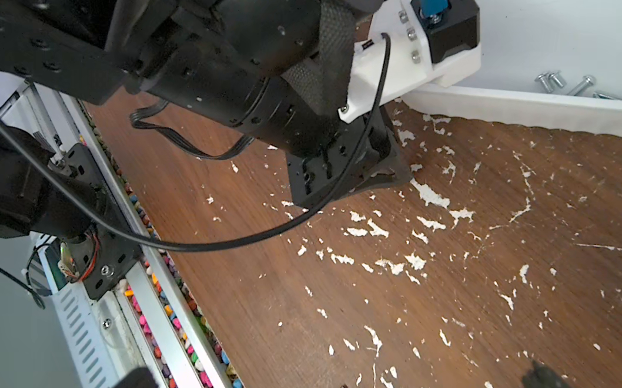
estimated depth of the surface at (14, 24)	13.3 centimetres
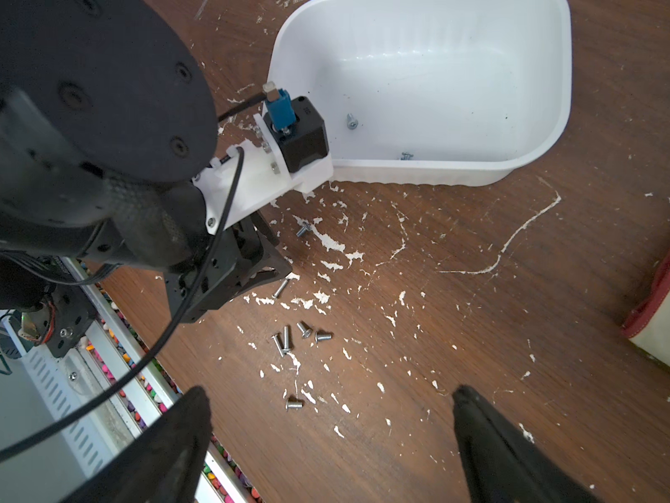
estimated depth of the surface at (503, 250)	25.7 centimetres
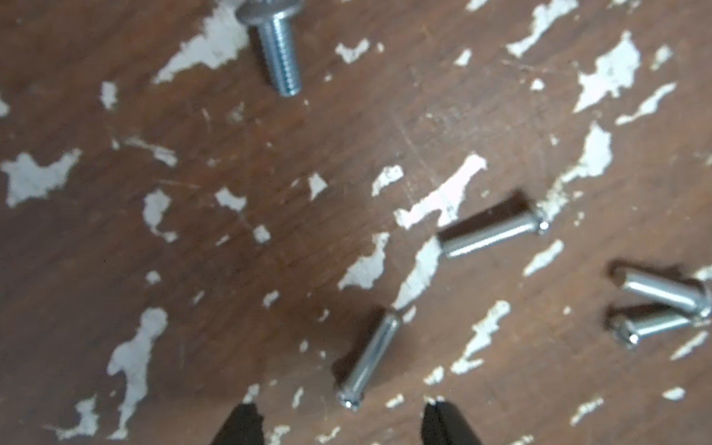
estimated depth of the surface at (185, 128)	7.9 centimetres
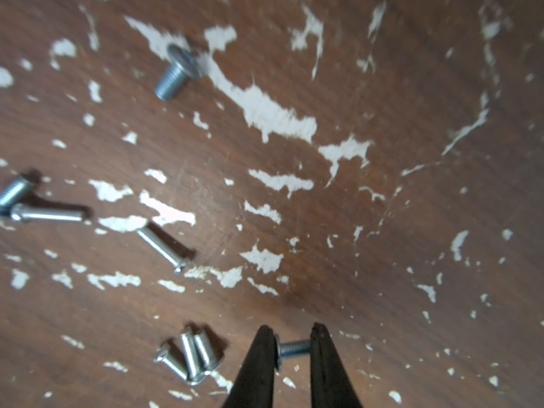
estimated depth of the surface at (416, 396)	11.5 centimetres
